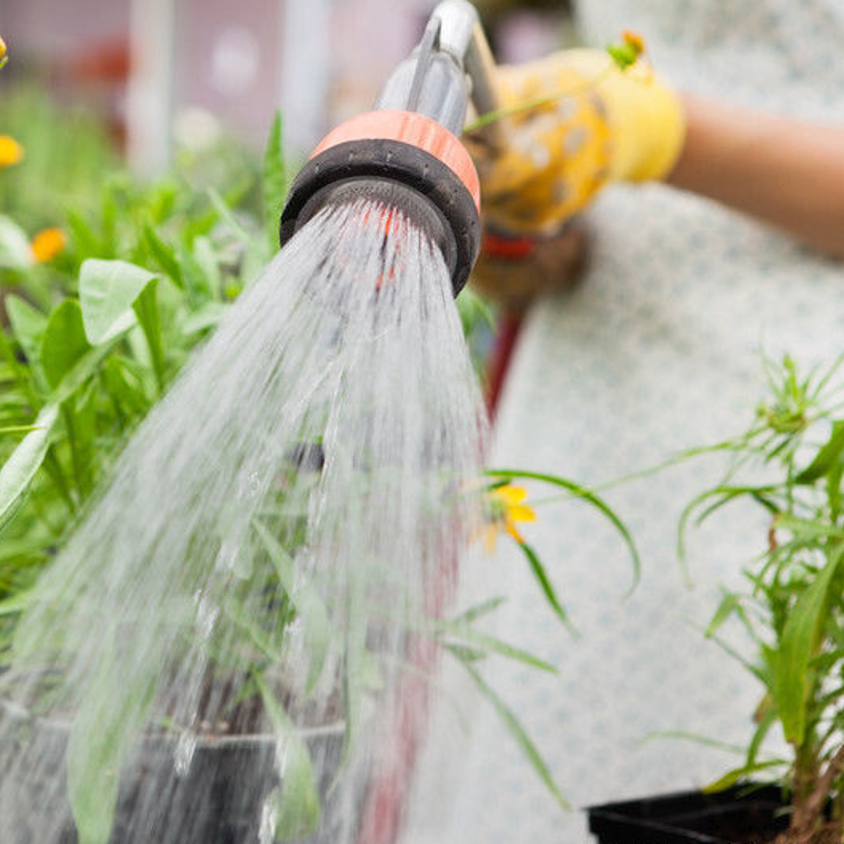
Which of the garden hose nozzle at pixel (413, 141) and the yellow gardening glove at pixel (571, 138) is the camera farther from? yellow gardening glove
